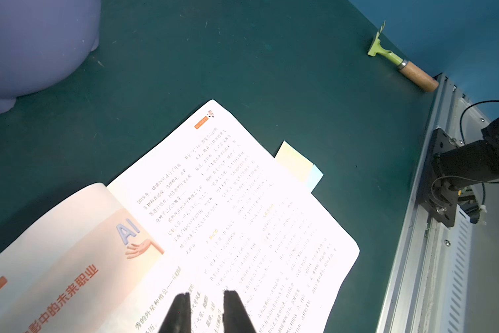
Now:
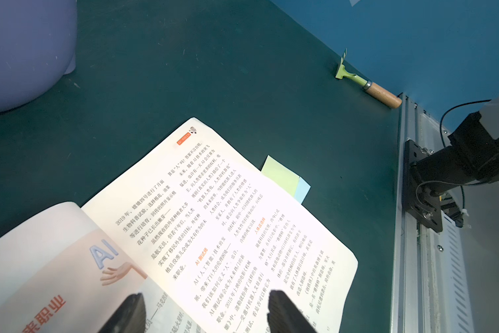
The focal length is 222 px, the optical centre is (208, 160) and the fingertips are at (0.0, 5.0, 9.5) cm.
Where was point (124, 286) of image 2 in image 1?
[145, 260]
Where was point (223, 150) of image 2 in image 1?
[239, 136]
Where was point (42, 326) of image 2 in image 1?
[80, 288]
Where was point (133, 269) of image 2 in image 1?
[152, 245]
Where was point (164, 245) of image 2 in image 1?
[179, 224]
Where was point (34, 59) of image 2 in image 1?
[63, 45]
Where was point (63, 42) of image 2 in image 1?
[89, 24]
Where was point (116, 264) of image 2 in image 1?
[138, 240]
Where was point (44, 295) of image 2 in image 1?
[81, 264]
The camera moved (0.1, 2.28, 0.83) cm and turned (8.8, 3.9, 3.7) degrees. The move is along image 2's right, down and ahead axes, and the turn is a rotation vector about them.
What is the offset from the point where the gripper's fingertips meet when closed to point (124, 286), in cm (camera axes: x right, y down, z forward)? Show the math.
Match in image 1: (145, 260)
Lens distortion: small
Corrected for the turn = (145, 260) rotated by (-8.8, -3.9, -3.7) degrees = (130, 312)
Parallax in y = 312 − 286 = 26 px
Pixels from centre = 312 − 160 = 152 px
Depth = (focal length × move down − pixels from centre × move ahead) ÷ parallax = (222 × 2.28 − 152 × 0.83) ÷ 26 = (506.16 − 126.16) ÷ 26 = 380 ÷ 26 = 14.6 cm
Right of the camera ≈ -5.5 cm
Down from the camera ≈ 7.7 cm
From the fingertips = (right, down, depth) − fingertips = (-5.5, 7.7, 14.6) − (0.0, 5.0, 9.5) = (-5.5, 2.7, 5.1) cm
Between the fingers? no
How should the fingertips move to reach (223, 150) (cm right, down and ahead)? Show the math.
Match in image 1: (239, 136)
Lens distortion: small
Corrected for the turn = (239, 136) rotated by (-8.8, -3.9, -3.7) degrees = (223, 169)
Parallax in y = 169 − 150 = 19 px
Pixels from centre = 169 − 160 = 9 px
Depth = (focal length × move down − pixels from centre × move ahead) ÷ parallax = (222 × 2.28 − 9 × 0.83) ÷ 19 = (506.16 − 7.47) ÷ 19 = 498.69 ÷ 19 = 26.2 cm
Right of the camera = (x − centre x) × depth ÷ focal length = (223 − 208) × 26.2 ÷ 222 = 1.8 cm
Down from the camera = (y − centre y) × depth ÷ focal length = (150 − 160) × 26.2 ÷ 222 = -1.2 cm
From the fingertips = (right, down, depth) − fingertips = (1.8, -1.2, 26.2) − (0.0, 5.0, 9.5) = (1.8, -6.2, 16.7) cm
Between the fingers? no
